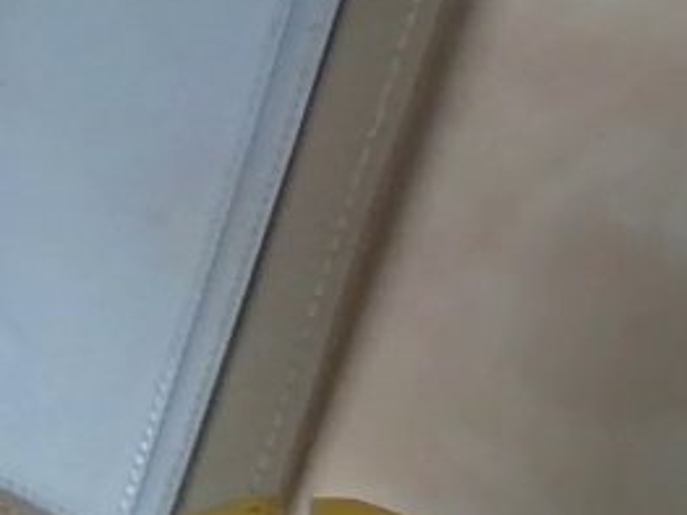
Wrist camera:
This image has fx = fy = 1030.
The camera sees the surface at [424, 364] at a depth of 0.134 m.
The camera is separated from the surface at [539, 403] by 0.129 m.
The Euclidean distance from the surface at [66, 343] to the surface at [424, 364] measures 0.048 m.
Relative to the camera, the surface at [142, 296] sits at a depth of 0.135 m.
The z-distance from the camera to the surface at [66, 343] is 0.139 m.
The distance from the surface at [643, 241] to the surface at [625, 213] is 0.004 m.
